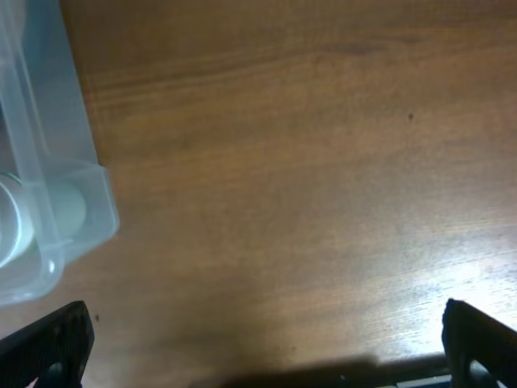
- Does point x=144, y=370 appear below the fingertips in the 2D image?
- Yes
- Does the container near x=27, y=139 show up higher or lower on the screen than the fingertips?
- Higher
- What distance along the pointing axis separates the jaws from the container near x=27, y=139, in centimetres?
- Roughly 14.3 centimetres
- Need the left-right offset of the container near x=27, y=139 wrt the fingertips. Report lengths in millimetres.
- Left: 150 millimetres
